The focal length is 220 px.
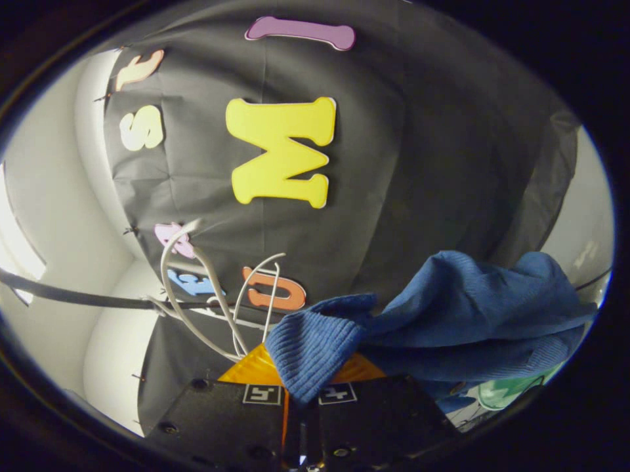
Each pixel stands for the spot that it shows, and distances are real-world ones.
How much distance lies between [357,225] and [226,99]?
557mm

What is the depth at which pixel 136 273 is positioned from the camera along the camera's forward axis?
1456 millimetres

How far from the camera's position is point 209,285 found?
2.835 ft

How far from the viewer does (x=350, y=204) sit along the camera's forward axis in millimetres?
568

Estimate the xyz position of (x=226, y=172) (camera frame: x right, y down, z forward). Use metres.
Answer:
(-0.260, -0.218, 0.561)

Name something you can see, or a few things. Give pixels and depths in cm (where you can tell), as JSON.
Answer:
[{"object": "white hangers", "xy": [222, 296]}, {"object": "garment", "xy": [311, 354], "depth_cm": 8.6}]

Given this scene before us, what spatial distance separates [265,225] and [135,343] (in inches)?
63.21

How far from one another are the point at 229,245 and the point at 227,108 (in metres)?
0.521

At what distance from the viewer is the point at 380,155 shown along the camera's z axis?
47.3 centimetres

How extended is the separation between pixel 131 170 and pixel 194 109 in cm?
43.2

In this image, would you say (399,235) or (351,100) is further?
(399,235)

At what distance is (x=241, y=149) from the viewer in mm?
514

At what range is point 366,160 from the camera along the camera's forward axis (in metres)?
0.490

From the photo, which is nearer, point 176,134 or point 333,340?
point 333,340

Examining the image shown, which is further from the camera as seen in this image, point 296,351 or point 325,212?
point 325,212

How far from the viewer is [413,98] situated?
35.9cm

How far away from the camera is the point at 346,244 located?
637 millimetres

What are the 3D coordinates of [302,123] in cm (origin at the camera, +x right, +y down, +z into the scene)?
(-2.6, -31.5, 45.3)
